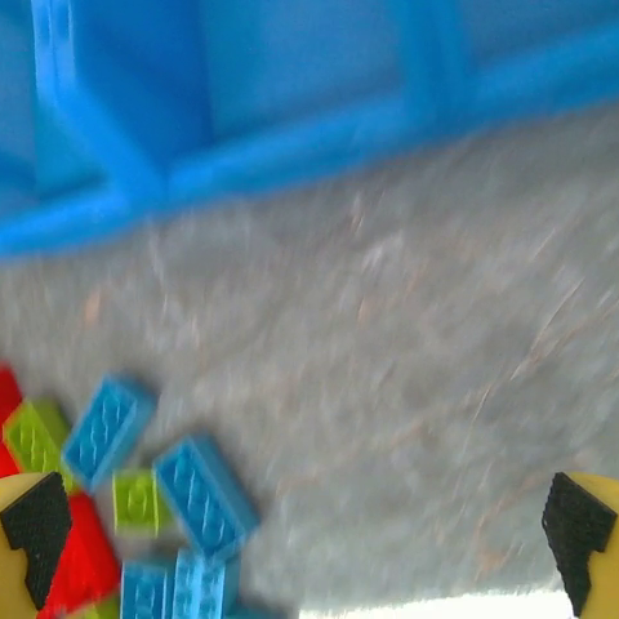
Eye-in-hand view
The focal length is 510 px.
Question: With columns numbered from the left edge, is the column shift that would bring the light blue brick located at <204, 580> to the centre negative or positive?
Answer: Positive.

Question: Suppose you stand behind the camera facing the same way. Which shoulder, right or left, is the lime green lego located at <141, 512> closer to?
Answer: Left.

Question: Is a small rightward camera yaw a good way to centre the light blue brick located at <204, 580>?
Answer: No.

